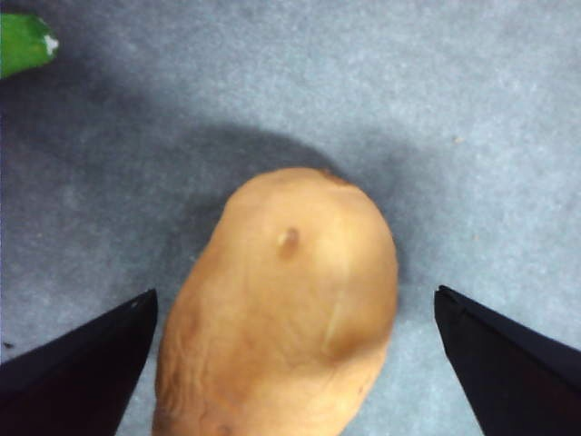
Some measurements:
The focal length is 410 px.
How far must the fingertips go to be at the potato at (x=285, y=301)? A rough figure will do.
~4 centimetres

